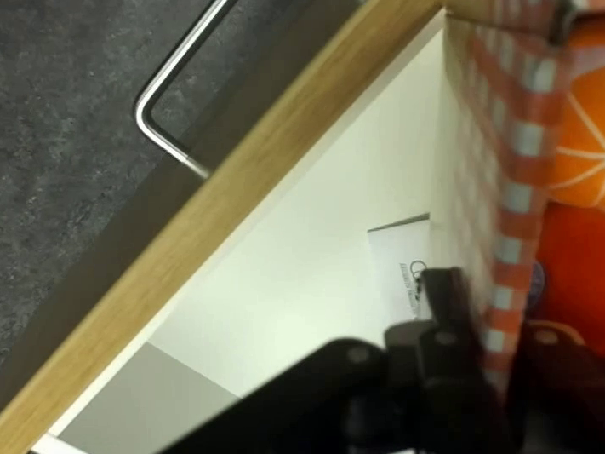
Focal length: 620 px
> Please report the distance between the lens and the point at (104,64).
about 101.0 cm
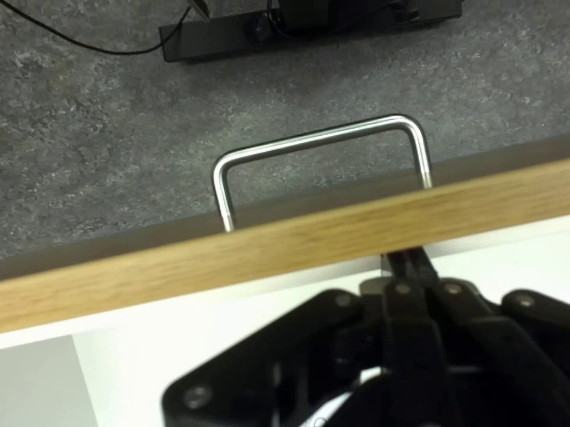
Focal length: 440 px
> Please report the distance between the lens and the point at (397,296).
about 12.1 cm
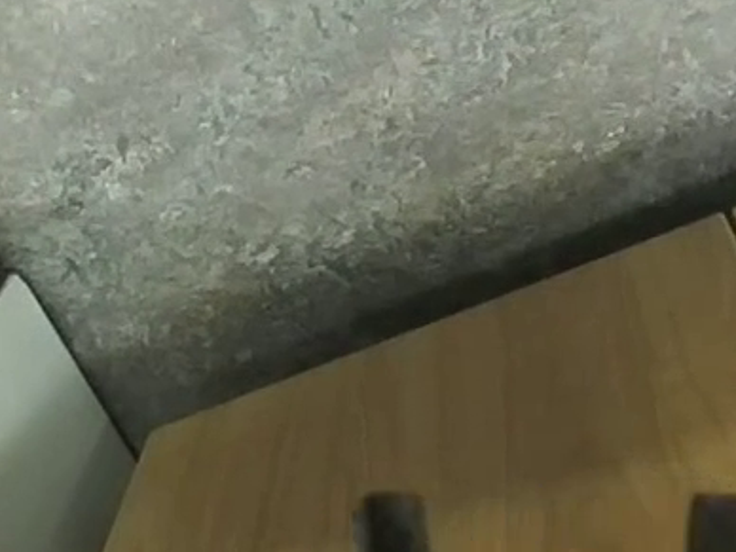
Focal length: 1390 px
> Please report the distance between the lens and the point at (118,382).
about 117.6 cm
